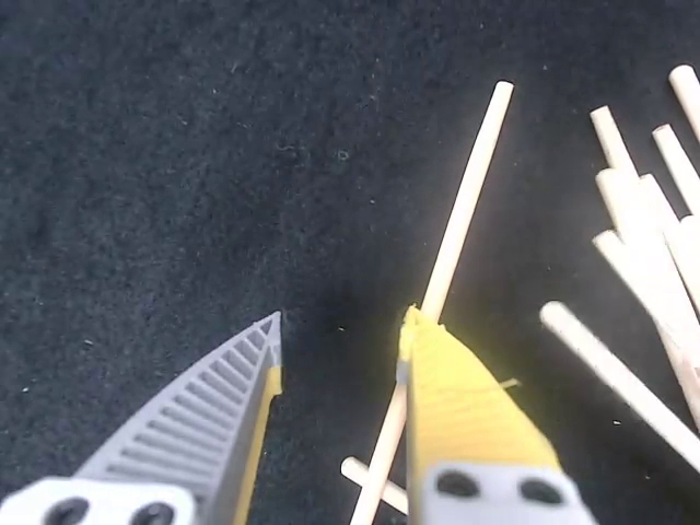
(1) The single chopstick at pixel <459, 209> is how far from the camera?
Solution: 14.2 centimetres.
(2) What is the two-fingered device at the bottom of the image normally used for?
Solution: It is a gripper, which is normally used for grasping and holding objects.
(3) How far off is the point at <210, 224> from whoever took this picture?
Solution: 13.9 centimetres.
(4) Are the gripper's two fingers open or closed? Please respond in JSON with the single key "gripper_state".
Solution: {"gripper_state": "open"}
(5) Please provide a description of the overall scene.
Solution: Several thin, pale, wooden-looking sticks lie on a dark, textured surface, with most of them clustered on the right side. One long stick lies diagonally near the centre, passing beneath the yellow finger of a gripper. The gripper's other visible finger, on the left, is grey and ribbed.
(6) Has the point at <696, 175> got more than 33 centimetres of space between it and the camera?
Solution: No.
(7) If I'm looking through this camera, how far away is the point at <350, 266>?
Solution: 14.3 centimetres.
